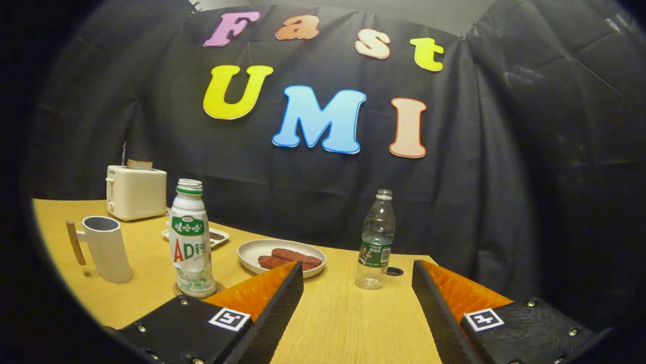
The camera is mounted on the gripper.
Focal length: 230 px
At what distance from the camera does the wooden table at (343,339) appear? Answer: Looks like 23 cm.
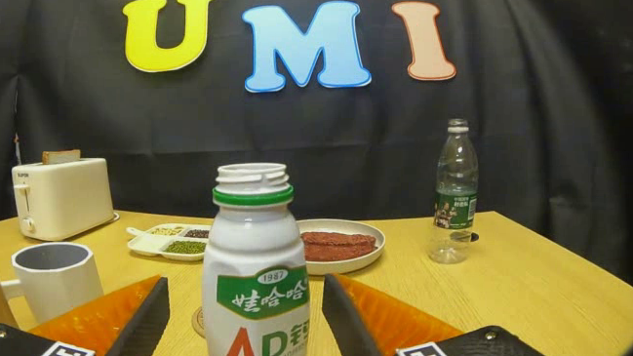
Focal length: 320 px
At what distance from the camera does point (218,285) appear? Answer: Looks like 14 cm.
